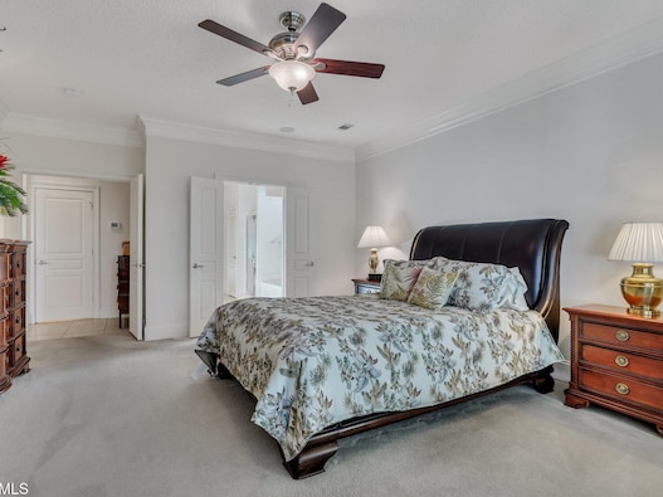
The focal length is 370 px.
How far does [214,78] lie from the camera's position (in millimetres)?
3338

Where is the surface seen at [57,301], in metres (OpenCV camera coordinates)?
(-4.18, 0.80, 5.69)

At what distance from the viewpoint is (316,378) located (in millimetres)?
1842

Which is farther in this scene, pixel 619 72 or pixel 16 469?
pixel 619 72

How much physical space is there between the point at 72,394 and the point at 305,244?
10.7ft

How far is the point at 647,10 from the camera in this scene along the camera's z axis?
7.82 ft

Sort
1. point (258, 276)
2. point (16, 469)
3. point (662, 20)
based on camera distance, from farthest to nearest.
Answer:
point (258, 276) → point (662, 20) → point (16, 469)

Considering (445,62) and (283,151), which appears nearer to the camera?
(445,62)

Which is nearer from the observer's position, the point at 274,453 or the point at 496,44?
the point at 274,453

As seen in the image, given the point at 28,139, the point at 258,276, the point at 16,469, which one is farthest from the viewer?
the point at 258,276

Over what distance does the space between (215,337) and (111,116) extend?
2962 mm

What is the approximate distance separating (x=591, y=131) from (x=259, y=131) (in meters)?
3.61

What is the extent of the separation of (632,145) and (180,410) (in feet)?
12.2

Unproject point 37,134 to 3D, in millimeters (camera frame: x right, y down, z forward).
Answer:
(-3432, -1335, 4332)

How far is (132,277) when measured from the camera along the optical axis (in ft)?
15.4

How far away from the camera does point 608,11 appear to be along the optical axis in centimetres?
239

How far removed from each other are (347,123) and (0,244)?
3.54 m

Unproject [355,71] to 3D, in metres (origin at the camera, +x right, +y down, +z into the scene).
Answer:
(0.16, -1.19, 2.49)

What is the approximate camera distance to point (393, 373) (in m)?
2.09

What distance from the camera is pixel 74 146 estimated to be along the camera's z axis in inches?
178

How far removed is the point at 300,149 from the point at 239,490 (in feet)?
14.7

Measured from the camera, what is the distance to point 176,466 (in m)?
1.90

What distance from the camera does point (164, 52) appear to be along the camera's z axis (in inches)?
113
